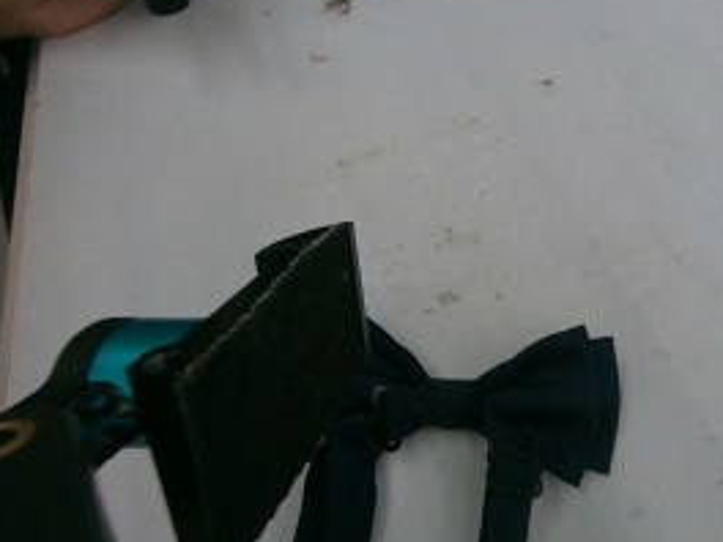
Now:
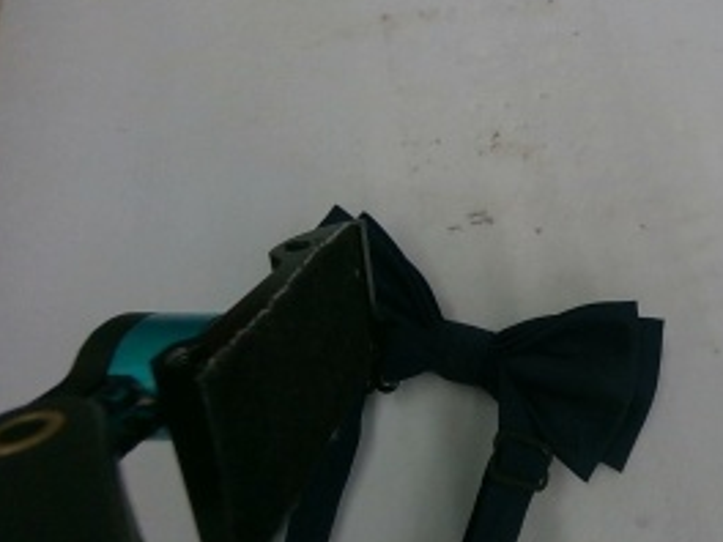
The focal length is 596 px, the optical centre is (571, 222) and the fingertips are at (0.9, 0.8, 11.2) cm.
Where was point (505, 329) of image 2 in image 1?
[482, 376]
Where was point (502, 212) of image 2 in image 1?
[465, 289]
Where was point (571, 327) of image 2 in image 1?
[533, 358]
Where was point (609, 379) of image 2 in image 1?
[576, 394]
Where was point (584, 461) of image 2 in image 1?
[572, 468]
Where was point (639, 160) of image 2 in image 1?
[570, 223]
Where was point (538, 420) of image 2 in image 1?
[523, 440]
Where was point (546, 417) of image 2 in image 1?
[530, 437]
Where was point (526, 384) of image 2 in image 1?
[507, 414]
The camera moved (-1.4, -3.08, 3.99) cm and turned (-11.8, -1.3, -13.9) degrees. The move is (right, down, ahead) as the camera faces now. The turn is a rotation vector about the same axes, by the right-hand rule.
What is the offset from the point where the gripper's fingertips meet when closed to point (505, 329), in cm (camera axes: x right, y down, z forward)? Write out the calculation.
Same point in image 1: (482, 376)
Lens distortion: small
Corrected for the turn = (482, 376) rotated by (11.8, 1.3, 13.9) degrees = (479, 228)
Parallax in y = 228 - 329 = -101 px
Pixels from centre = 228 - 222 = 6 px
Depth = (focal length × move down - pixels from centre × move ahead) / parallax = (596 × (-3.08) - 6 × 3.99) / (-101) = (-1835.68 - 23.94) / (-101) = -1859.62 / (-101) = 18.4 cm
Right of the camera = (x - centre x) × depth / focal length = (505 - 571) × 18.4 / 596 = -2.0 cm
Down from the camera = (y - centre y) × depth / focal length = (329 - 222) × 18.4 / 596 = 3.3 cm
From the fingertips = (right, down, depth) - fingertips = (-2.0, 3.3, 18.4) - (0.9, 0.8, 11.2) = (-2.9, 2.5, 7.2) cm
Between the fingers? no
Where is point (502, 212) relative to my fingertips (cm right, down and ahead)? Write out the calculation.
Same point in image 1: (465, 289)
Lens distortion: small
Corrected for the turn = (465, 289) rotated by (11.8, 1.3, 13.9) degrees = (480, 141)
Parallax in y = 141 - 212 = -71 px
Pixels from centre = 141 - 222 = -81 px
Depth = (focal length × move down - pixels from centre × move ahead) / parallax = (596 × (-3.08) - (-81) × 3.99) / (-71) = (-1835.68 - (-323.19)) / (-71) = -1512.49 / (-71) = 21.3 cm
Right of the camera = (x - centre x) × depth / focal length = (502 - 571) × 21.3 / 596 = -2.5 cm
Down from the camera = (y - centre y) × depth / focal length = (212 - 222) × 21.3 / 596 = -0.4 cm
From the fingertips = (right, down, depth) - fingertips = (-2.5, -0.4, 21.3) - (0.9, 0.8, 11.2) = (-3.4, -1.2, 10.1) cm
Between the fingers? no
